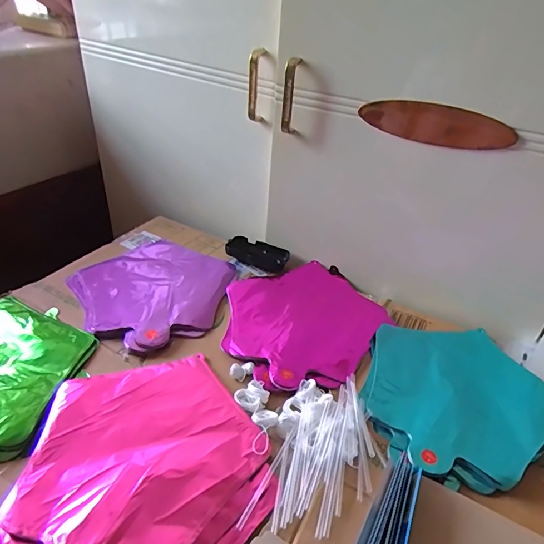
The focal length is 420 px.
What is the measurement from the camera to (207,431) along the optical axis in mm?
455

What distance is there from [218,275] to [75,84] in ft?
2.556

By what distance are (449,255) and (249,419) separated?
0.424 meters

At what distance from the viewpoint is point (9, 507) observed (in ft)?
1.248

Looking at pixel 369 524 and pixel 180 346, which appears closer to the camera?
pixel 369 524

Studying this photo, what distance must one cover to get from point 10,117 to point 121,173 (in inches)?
11.17

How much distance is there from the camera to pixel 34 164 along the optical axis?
1.173 meters

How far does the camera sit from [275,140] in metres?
0.668

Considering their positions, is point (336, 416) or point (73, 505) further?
point (336, 416)

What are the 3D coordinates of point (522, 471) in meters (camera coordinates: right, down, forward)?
(0.259, 0.207, 0.434)

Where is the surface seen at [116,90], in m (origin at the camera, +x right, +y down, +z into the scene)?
(-0.343, -0.401, 0.924)

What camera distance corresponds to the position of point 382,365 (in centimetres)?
56.0

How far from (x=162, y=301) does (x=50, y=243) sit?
2.052 feet

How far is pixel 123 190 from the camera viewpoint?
3.619 feet

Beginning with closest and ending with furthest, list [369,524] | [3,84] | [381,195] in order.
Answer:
[369,524] → [381,195] → [3,84]

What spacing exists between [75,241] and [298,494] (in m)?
0.961

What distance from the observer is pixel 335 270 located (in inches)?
29.10

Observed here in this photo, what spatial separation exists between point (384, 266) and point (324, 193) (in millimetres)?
159

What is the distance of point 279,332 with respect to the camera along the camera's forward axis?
1.917ft

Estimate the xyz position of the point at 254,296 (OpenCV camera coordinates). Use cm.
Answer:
(-2.8, 3.8, 66.2)

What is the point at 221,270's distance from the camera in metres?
0.704

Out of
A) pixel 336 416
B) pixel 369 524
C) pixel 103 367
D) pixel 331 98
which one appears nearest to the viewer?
pixel 369 524

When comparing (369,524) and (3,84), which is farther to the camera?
(3,84)
